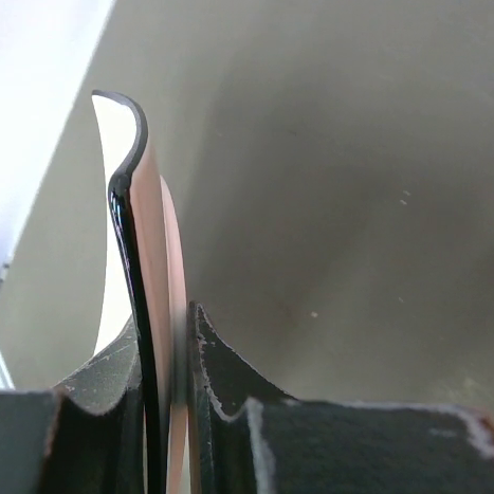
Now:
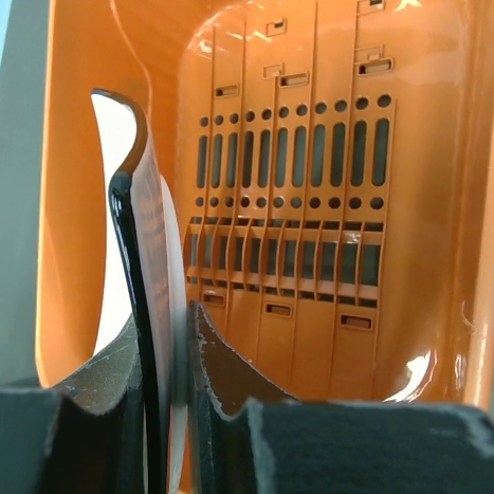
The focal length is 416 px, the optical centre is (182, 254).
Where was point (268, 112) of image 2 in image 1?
out of view
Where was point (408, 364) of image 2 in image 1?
out of view
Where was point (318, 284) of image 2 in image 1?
out of view
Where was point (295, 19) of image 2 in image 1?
out of view
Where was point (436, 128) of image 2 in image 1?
out of view
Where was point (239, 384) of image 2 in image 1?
on the gripper
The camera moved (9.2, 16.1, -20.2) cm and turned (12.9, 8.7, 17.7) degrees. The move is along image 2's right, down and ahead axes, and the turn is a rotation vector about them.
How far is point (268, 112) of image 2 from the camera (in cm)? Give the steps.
In image 1: out of view, so can't triangulate
Depth by eye ≈ 36.6 cm
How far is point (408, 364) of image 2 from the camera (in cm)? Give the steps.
In image 1: out of view, so can't triangulate
Depth by eye ≈ 29.9 cm
